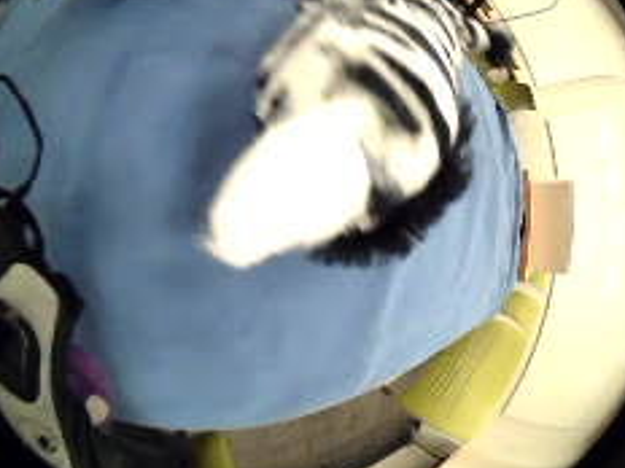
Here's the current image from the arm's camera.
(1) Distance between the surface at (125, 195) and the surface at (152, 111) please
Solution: Approximately 0.042 meters.
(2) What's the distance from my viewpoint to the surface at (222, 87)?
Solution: Close to 0.083 meters.
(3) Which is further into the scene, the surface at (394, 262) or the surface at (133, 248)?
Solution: The surface at (394, 262) sits farther back.
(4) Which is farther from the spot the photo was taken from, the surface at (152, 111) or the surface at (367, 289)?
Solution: Probably the surface at (367, 289).
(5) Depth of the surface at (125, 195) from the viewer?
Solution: Close to 0.069 meters.
